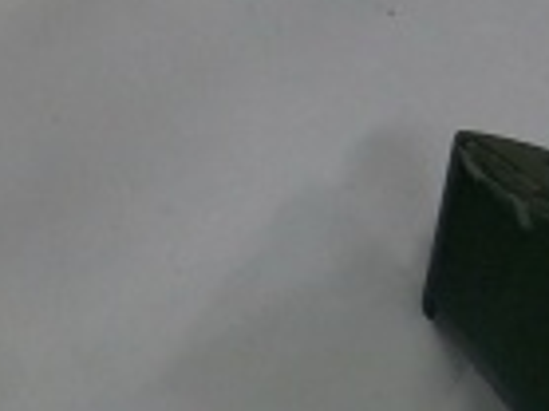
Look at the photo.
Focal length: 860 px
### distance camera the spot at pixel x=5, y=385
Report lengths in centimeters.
9.5cm

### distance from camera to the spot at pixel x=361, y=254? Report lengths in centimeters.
11.3cm

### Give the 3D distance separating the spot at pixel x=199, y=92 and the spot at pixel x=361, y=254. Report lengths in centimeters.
3.0cm

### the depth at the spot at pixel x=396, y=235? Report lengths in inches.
4.6in

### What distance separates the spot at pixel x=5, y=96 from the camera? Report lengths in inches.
4.4in

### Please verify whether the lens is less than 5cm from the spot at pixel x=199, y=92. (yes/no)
no

